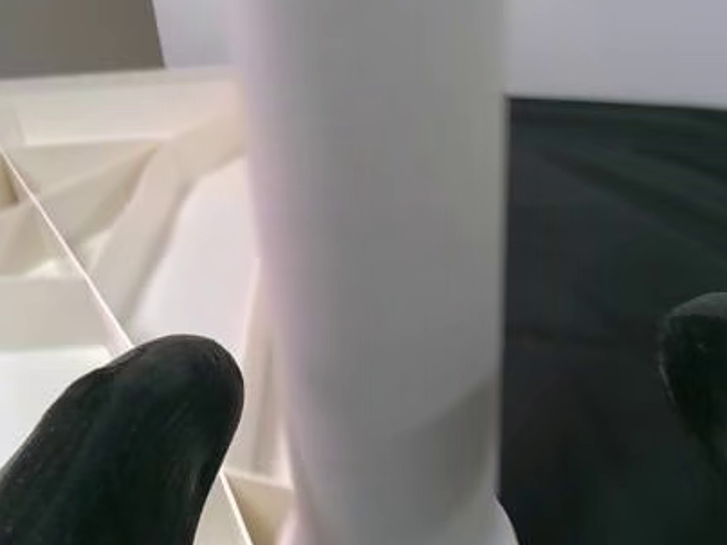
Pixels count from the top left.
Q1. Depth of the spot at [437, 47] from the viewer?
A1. 8.1 cm

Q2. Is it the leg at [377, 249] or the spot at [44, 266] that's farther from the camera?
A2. the spot at [44, 266]

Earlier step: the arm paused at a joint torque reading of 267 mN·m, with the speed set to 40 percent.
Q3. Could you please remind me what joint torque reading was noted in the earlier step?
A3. The joint torque reading noted was 267 mN·m.

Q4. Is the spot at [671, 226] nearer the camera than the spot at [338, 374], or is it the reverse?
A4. the spot at [338, 374]

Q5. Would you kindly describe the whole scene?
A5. A smooth, pale cylindrical post stands upright in the middle of the view, with two dark gripper fingertips on either side of it. Behind it on the left is a cream-coloured structure with raised ribs, and on the right is a large dark area below a pale surface.

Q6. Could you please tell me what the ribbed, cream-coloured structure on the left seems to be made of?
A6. It seems to be made of moulded plastic.

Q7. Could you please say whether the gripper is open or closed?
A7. The gripper is open, with its two fingertips spread well apart.

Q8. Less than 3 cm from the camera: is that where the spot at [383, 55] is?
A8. nope

